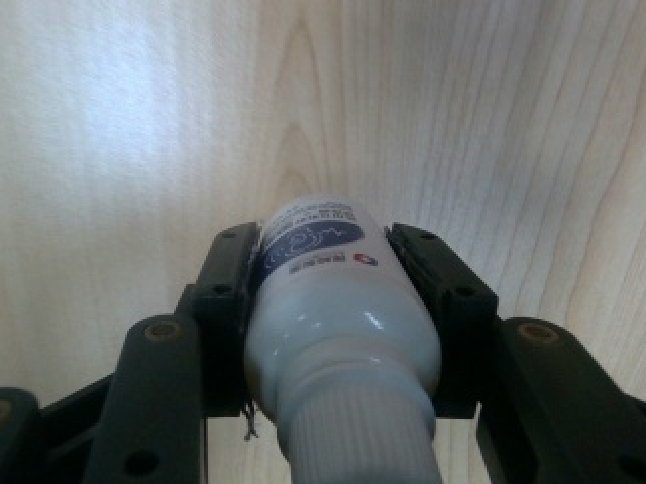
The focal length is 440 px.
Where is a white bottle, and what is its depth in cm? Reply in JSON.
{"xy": [342, 345], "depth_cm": 6.6}
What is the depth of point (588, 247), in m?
0.17
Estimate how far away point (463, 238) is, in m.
0.16
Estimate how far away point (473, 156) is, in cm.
15.0
